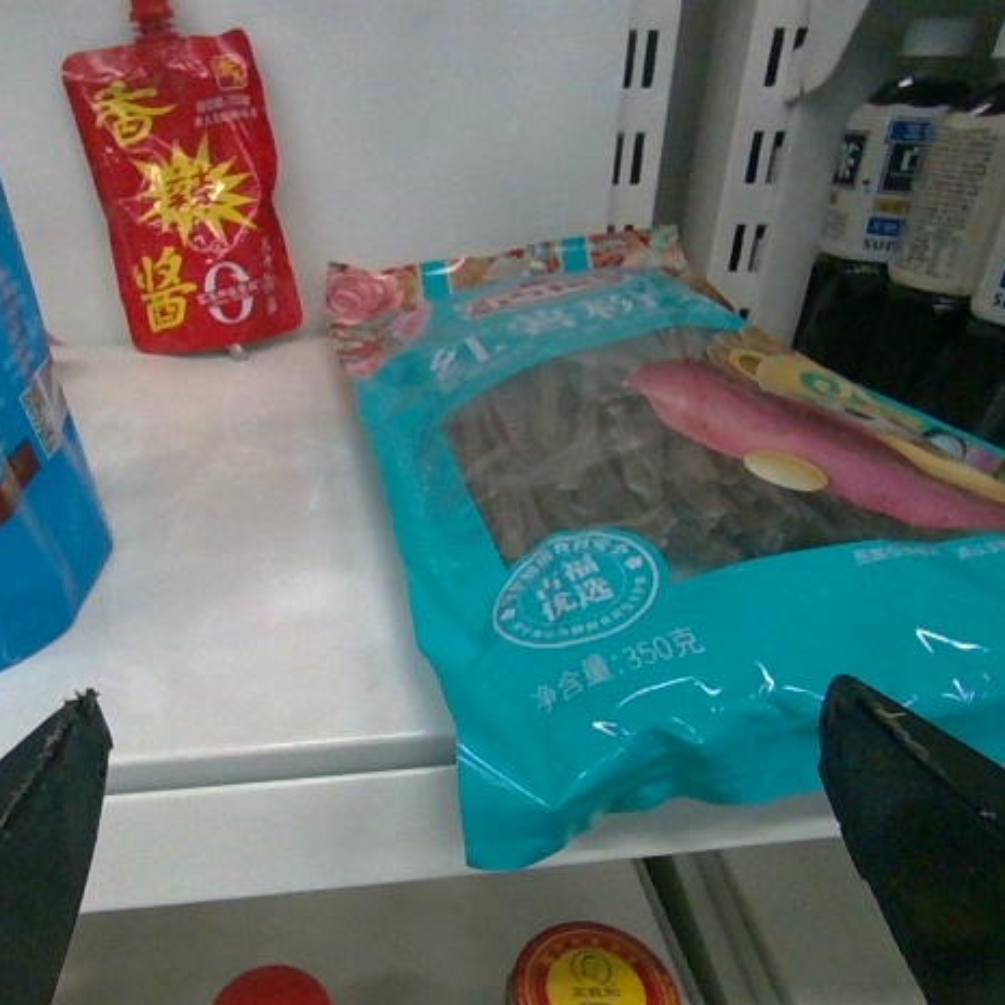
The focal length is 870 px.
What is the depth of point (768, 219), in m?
0.497
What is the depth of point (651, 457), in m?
0.253
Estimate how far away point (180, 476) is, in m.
0.342
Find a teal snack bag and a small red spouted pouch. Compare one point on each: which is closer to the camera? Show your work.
Teal snack bag: at (666, 528), depth ≈ 22.5 cm
Small red spouted pouch: at (176, 135), depth ≈ 43.2 cm
Compare the depths: 22.5 < 43.2
Answer: teal snack bag
